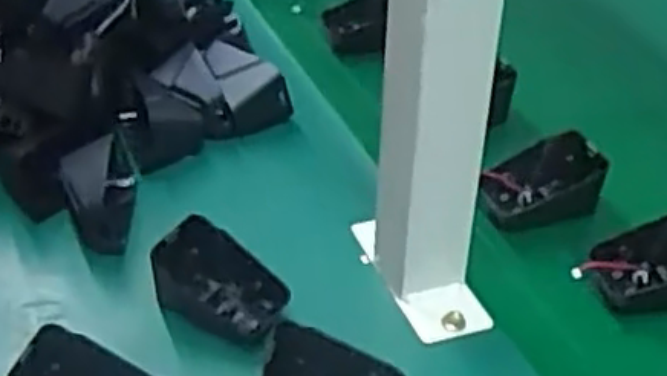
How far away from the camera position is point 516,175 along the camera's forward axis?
2.111ft

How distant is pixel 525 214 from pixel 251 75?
0.200 metres

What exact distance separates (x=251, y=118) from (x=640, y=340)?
283mm

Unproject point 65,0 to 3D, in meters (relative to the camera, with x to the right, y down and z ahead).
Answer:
(-0.160, -0.112, 0.592)

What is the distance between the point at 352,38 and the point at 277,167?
172mm

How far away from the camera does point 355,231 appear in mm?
600

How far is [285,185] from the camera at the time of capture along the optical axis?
2.106 ft

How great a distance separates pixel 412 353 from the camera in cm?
52.3

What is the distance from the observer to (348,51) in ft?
2.588

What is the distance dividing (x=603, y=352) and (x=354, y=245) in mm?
151

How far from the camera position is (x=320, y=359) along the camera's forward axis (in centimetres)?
48.9

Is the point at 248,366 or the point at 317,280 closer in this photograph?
the point at 248,366

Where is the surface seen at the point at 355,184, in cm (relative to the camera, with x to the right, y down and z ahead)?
(1.4, -0.2, 63.9)

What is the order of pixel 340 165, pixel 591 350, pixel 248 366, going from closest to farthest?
pixel 248 366
pixel 591 350
pixel 340 165

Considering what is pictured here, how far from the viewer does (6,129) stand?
59.7 cm

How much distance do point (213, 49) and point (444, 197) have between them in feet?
0.720

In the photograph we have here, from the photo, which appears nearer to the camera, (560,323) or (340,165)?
(560,323)

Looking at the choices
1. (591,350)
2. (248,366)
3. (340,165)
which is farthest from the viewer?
(340,165)

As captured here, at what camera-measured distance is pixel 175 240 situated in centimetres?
52.5

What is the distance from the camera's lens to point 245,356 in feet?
1.703

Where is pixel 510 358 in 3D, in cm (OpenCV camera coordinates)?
(9.1, 8.8, 52.5)
